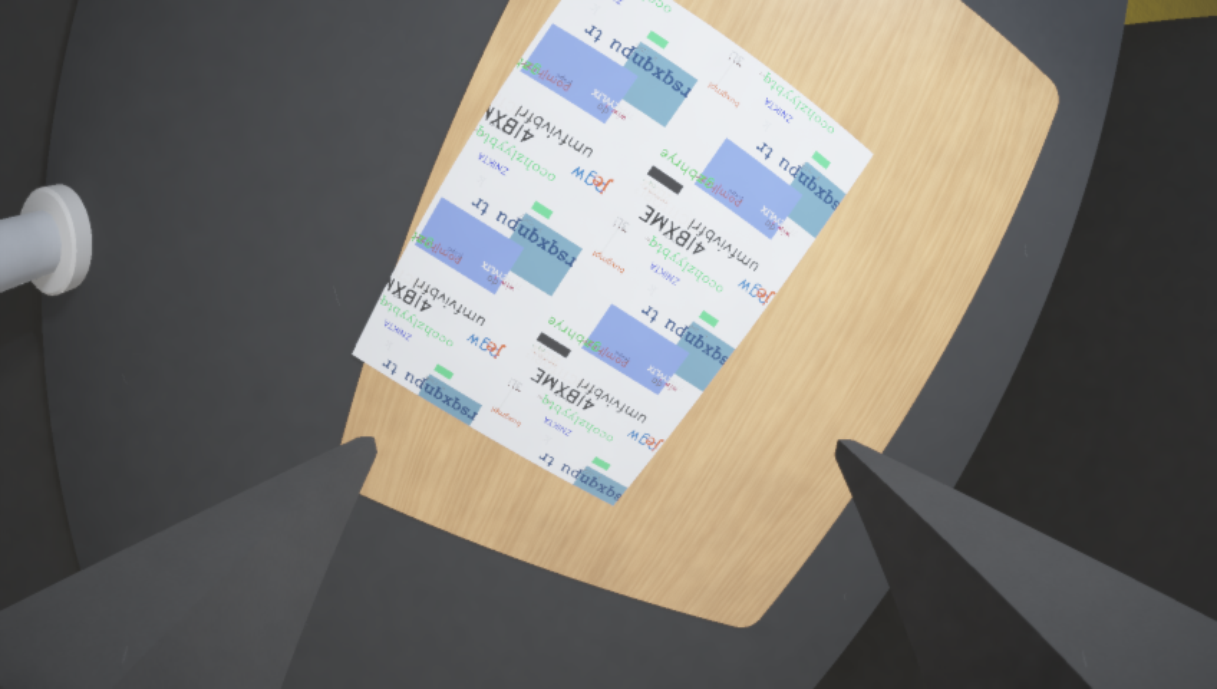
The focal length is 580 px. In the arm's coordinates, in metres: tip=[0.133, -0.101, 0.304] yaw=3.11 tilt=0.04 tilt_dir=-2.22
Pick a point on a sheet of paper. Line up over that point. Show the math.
Sheet of paper: at (609, 238)
Going straight down, the gripper lands at: (598, 254)
Error right in the image: about 0.006 m
Error up in the image: about 0.009 m
Image right, in the arm's axes = (cos(yaw), sin(yaw)) = (cos(3.11), sin(3.11)) = (-1.000, 0.032)
Image up, in the arm's axes = (-sin(yaw), cos(yaw)) = (-0.032, -1.000)
Move = error right * image right + error up * image up = 0.006 * (-1.000, 0.032) + 0.009 * (-0.032, -1.000) = (-0.006, -0.009) m
New position = tip + move = (0.133, -0.101) + (-0.006, -0.009) = (0.127, -0.110) m
Length of the move = sqrt((-0.006)^2 + (-0.009)^2) = 0.011 m
Lined up to begin with (within 0.02 m)? 0.011 < 0.02, so yes
